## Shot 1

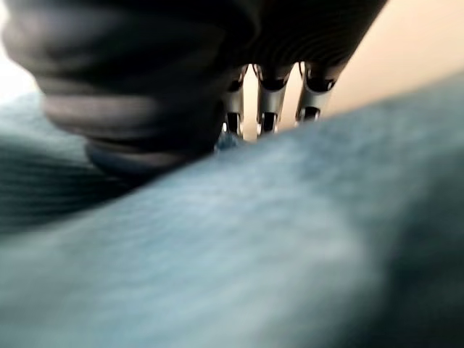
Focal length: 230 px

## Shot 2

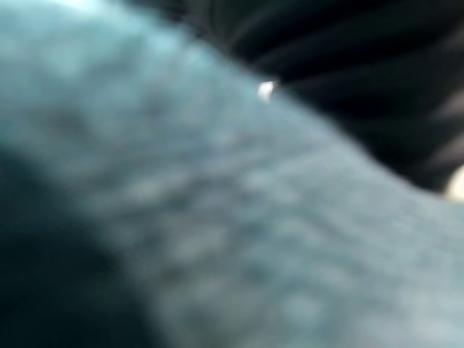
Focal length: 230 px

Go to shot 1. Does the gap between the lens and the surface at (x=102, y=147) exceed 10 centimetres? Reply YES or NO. NO
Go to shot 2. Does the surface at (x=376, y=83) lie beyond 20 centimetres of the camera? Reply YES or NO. NO
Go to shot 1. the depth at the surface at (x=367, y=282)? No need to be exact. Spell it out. four centimetres
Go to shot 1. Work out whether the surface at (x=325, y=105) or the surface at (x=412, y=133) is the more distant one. the surface at (x=325, y=105)
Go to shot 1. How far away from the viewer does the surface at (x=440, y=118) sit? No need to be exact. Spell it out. six centimetres
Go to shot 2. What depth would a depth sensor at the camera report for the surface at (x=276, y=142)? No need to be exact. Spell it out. four centimetres
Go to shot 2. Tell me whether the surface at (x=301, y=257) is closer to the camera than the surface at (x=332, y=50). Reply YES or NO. YES
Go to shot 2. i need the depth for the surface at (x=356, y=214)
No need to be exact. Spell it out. three centimetres
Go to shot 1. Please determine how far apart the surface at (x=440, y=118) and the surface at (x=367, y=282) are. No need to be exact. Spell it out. five centimetres
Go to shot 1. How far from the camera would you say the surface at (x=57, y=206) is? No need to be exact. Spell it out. six centimetres
